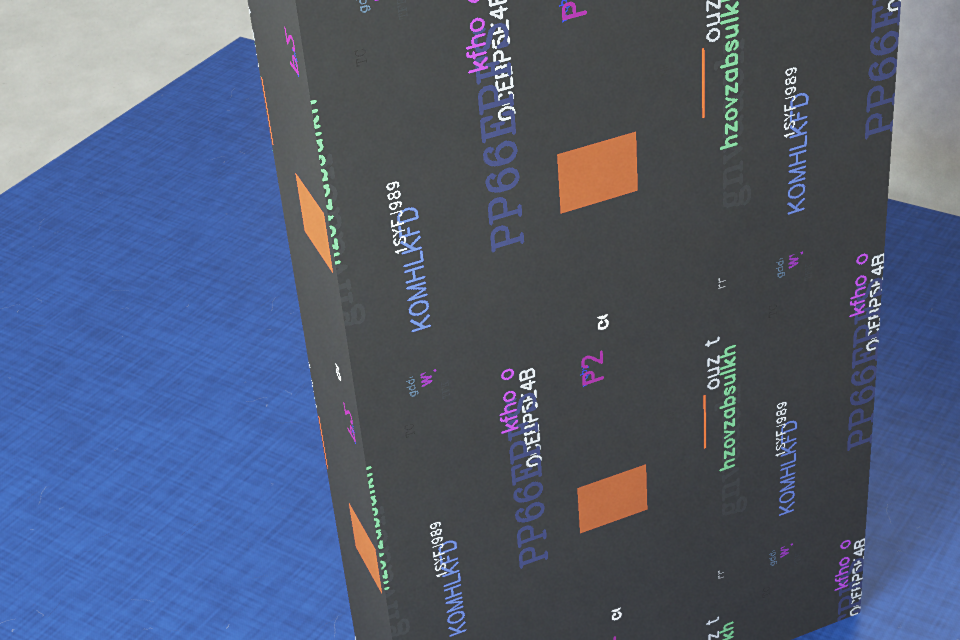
Input: How far from the camera would you say the surface at [785, 613] is, in centimetres? Round it.
Output: 65
Input: How far from the camera would you say the surface at [371, 526] is, in centimetres? Round it.
Output: 55
Input: How far from the camera would you say the surface at [526, 91] is, in centimetres? Round it.
Output: 49
Input: How far from the camera would you say the surface at [654, 533] is, in centimetres? Round it.
Output: 60
Input: How far from the camera would you say the surface at [892, 207] is, in centimetres? Round it.
Output: 89
Input: How far from the camera would you say the surface at [143, 608] is, in centimetres? Round it.
Output: 70
Input: At what distance from the camera does the surface at [438, 354] appear, in centimetres? Round it.
Output: 52
Input: how far away is the surface at [371, 526] from the surface at [143, 608]
[centimetres] Round it.
Output: 19
